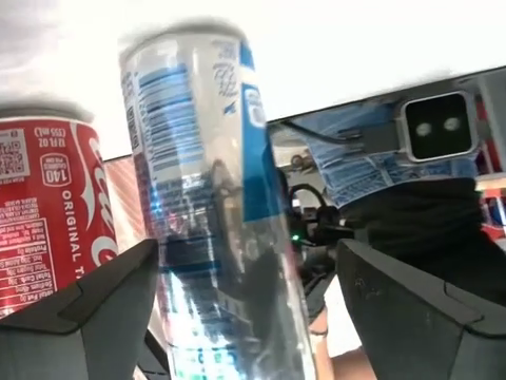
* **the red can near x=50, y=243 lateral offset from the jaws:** Left 7.9 cm.
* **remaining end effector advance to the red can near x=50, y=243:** 3.0 cm.
